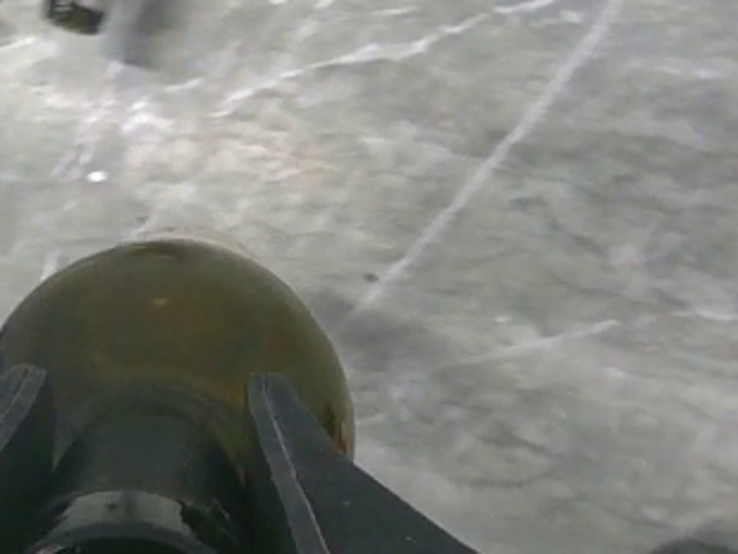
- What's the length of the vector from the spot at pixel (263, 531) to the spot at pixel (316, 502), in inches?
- 0.7 in.
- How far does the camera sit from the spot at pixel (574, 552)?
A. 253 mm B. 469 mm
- B
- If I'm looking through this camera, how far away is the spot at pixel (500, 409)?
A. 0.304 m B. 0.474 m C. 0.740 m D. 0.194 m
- B
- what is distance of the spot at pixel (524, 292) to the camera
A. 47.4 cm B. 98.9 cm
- A
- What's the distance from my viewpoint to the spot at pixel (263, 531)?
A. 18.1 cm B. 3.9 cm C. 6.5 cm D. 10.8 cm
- D
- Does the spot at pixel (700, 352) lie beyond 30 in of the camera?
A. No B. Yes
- A
